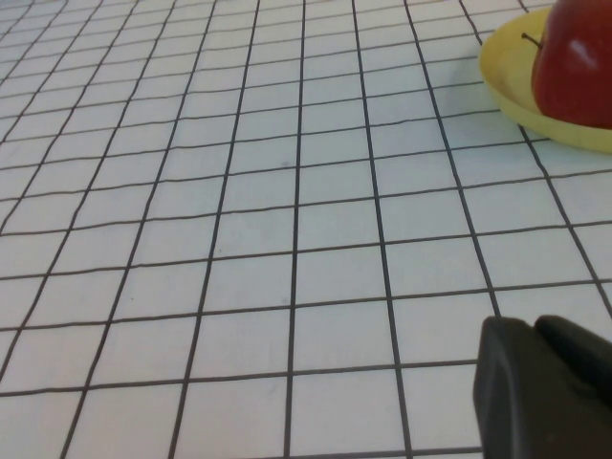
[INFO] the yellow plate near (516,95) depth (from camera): 0.401 m.
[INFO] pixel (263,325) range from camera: 0.289 m.
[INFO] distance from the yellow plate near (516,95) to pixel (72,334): 0.321 m.
